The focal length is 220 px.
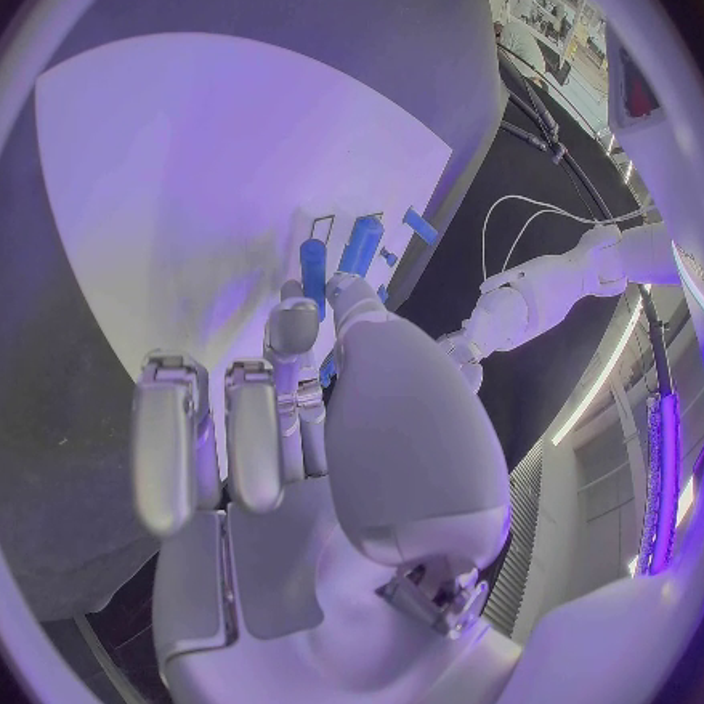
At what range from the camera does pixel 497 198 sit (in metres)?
0.540

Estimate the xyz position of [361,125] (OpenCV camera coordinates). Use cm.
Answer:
(0.8, -11.2, 10.7)

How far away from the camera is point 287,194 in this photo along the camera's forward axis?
0.101 metres

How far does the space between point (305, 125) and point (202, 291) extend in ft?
0.275

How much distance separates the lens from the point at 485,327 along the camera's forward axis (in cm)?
34.2

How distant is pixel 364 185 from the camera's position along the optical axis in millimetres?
149

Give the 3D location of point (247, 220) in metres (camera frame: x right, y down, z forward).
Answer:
(-0.051, -0.052, 0.092)

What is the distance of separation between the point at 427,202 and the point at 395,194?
0.136 metres

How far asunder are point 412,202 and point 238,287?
22.9cm

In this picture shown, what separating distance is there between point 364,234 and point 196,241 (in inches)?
4.24

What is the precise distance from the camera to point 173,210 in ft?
0.191

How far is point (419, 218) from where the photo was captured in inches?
9.13

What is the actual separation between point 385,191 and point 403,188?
0.126 feet

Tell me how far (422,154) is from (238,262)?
0.688 ft

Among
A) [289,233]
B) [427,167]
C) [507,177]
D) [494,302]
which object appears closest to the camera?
[289,233]

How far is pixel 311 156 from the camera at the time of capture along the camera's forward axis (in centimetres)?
9.6

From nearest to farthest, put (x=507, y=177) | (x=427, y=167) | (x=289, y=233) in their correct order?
(x=289, y=233)
(x=427, y=167)
(x=507, y=177)

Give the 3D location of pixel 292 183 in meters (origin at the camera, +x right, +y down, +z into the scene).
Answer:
(-0.031, -0.072, 0.099)

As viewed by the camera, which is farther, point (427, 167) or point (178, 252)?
point (427, 167)

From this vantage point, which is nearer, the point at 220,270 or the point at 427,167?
the point at 220,270

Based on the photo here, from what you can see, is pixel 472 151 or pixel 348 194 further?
pixel 472 151

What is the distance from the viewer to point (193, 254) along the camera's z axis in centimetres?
7.7

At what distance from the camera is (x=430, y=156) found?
207 mm
